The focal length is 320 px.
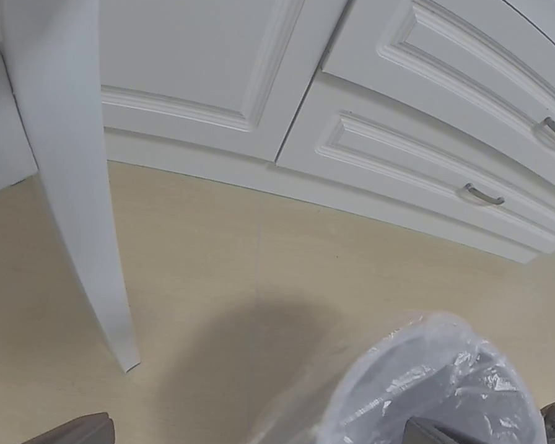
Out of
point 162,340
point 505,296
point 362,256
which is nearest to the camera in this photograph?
point 162,340

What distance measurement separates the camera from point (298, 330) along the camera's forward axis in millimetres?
464

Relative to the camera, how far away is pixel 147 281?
16.90 inches

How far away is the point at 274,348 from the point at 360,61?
39.8 centimetres

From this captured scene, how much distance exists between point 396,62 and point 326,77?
0.297ft

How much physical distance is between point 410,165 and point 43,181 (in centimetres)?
53.8

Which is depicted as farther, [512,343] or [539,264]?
[539,264]

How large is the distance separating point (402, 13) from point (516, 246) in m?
0.68

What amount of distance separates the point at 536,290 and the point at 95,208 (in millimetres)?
1061

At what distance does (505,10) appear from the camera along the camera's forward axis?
304 millimetres

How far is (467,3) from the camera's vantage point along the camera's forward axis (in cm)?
30.5

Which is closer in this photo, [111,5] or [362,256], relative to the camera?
[111,5]

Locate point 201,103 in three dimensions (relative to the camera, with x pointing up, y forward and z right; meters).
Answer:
(0.171, 0.444, -0.107)

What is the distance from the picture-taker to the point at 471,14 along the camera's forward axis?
1.034 feet

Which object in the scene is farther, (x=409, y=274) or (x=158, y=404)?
(x=409, y=274)

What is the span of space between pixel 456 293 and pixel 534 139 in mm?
346

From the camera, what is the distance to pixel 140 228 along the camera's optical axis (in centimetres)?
47.6

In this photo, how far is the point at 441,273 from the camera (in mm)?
648

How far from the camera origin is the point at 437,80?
0.39 m

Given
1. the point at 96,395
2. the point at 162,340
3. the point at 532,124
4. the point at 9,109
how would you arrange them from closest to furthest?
the point at 9,109, the point at 96,395, the point at 162,340, the point at 532,124

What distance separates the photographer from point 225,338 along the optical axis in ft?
1.38

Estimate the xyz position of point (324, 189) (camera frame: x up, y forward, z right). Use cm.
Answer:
(6.1, 59.4, 8.7)

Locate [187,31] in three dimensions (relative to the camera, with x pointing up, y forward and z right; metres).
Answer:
(0.234, 0.356, -0.104)
